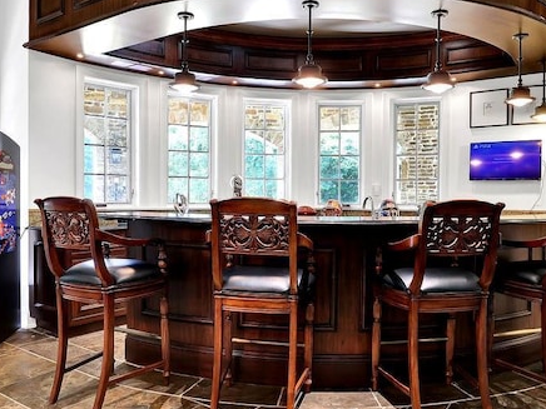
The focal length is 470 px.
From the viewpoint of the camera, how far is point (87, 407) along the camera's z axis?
2.62 metres

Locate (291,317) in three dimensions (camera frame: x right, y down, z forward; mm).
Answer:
(87, 536, 2275)

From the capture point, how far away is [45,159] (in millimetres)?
4232

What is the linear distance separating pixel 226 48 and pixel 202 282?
3.12 metres

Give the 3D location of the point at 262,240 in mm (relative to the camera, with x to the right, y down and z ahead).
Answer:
(-50, 171, 2253)

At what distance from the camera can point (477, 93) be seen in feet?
17.1

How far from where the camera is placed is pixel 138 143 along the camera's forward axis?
5.02 metres

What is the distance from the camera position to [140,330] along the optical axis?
321 centimetres

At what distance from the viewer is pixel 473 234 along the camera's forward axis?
7.53 feet

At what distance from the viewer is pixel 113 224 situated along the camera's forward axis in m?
4.33

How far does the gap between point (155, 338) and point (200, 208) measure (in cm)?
243

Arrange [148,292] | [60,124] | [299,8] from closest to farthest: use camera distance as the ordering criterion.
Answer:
[148,292], [299,8], [60,124]

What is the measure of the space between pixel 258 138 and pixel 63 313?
3.64m

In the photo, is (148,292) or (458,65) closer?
(148,292)

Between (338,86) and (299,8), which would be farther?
(338,86)

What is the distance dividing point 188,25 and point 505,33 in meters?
2.45

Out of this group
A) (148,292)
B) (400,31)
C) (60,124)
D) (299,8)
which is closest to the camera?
(148,292)

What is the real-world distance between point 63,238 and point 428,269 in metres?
1.96

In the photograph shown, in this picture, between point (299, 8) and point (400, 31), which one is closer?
point (299, 8)

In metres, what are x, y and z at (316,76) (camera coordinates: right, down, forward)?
(0.31, -0.92, 3.39)

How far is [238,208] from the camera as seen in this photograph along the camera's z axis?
7.26 ft

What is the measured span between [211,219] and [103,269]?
0.61 metres

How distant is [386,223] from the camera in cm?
261
